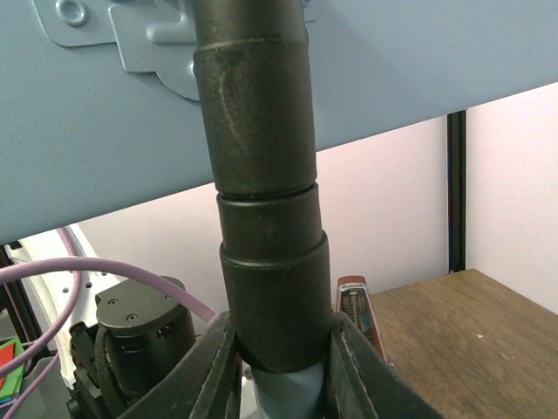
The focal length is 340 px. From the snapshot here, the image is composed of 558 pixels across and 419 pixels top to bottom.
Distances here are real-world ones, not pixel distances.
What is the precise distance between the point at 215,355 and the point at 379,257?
0.843 metres

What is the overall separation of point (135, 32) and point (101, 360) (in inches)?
9.96

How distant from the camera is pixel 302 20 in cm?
6.5

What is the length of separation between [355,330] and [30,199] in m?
0.083

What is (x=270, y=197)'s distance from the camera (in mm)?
67

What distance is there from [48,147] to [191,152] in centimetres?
3.3

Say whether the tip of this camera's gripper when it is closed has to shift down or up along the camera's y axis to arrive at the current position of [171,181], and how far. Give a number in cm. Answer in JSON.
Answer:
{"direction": "up", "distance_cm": 4.2}

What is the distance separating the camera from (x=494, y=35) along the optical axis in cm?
11.4

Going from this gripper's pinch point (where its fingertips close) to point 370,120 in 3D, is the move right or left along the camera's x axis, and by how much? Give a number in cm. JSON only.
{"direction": "right", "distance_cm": 2.8}

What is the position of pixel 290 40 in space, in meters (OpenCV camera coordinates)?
(0.002, -0.030, 0.061)

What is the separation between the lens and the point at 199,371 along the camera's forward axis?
6.1cm

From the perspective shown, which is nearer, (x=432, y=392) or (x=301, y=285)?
(x=301, y=285)

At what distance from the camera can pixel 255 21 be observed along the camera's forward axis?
0.190 feet

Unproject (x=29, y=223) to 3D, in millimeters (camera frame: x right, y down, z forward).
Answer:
(-61, 4, 82)

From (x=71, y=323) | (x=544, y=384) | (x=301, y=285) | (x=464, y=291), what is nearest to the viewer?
(x=301, y=285)

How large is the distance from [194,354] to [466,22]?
0.125m

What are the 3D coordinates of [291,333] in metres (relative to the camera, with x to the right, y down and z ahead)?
(0.003, 0.027, 0.073)

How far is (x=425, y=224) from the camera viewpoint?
860 mm

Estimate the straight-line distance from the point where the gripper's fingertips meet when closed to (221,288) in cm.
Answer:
73.5

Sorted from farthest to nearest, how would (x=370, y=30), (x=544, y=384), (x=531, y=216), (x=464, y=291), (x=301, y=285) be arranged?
(x=464, y=291)
(x=531, y=216)
(x=544, y=384)
(x=370, y=30)
(x=301, y=285)

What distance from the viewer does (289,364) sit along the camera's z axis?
0.075 metres

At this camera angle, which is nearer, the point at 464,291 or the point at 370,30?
the point at 370,30

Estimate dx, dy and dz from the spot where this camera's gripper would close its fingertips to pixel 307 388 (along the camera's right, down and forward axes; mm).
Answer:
(5, 7, -16)

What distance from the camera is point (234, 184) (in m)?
0.067

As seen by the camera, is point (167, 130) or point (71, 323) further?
point (71, 323)

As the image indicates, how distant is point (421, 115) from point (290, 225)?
0.072 meters

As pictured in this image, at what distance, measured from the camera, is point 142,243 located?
73.9cm
